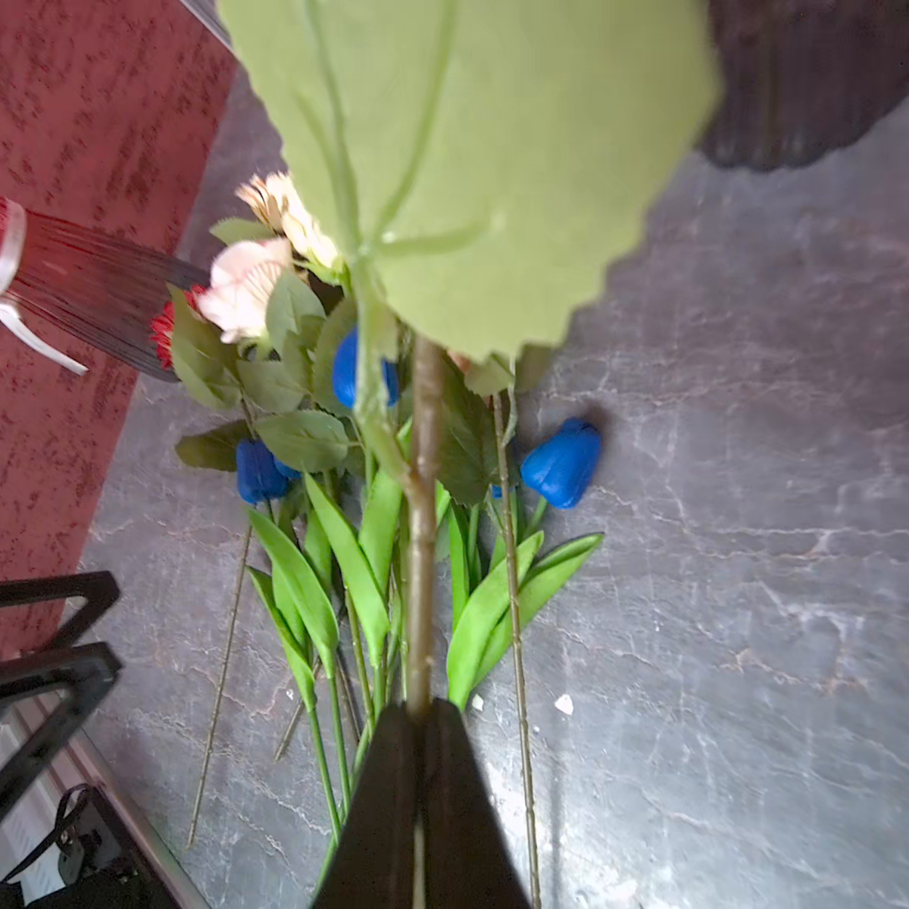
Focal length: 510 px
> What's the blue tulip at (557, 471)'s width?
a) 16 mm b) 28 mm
b
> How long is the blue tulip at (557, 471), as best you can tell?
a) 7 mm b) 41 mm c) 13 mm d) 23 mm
b
